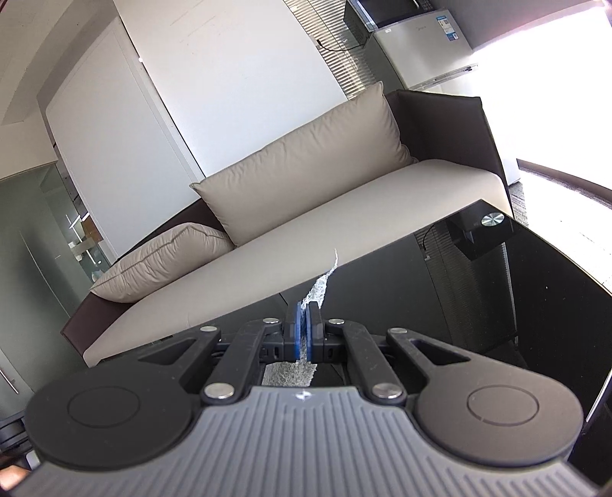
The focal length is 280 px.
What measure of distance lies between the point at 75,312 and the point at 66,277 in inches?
68.15

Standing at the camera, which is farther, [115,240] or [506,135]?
[115,240]

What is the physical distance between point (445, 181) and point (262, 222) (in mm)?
786

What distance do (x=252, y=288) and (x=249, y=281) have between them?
6.4 cm

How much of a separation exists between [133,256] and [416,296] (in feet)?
4.79

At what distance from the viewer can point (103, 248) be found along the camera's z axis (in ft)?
9.56

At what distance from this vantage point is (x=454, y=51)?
0.98 metres

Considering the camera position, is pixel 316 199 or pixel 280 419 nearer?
pixel 280 419

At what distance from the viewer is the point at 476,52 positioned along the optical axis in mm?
953

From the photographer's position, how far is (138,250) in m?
1.34

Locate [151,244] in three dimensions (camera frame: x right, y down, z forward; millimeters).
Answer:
(-758, 10, 1282)

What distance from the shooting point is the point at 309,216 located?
106.0 centimetres

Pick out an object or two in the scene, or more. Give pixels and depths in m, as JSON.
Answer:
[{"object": "table", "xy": [536, 306], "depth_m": 0.194}]

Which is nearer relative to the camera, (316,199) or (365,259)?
(365,259)

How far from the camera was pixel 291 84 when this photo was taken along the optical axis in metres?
1.28

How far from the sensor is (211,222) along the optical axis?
139.4cm

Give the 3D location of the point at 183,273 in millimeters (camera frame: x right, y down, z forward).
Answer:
(-581, 149, 1297)

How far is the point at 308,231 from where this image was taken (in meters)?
0.91
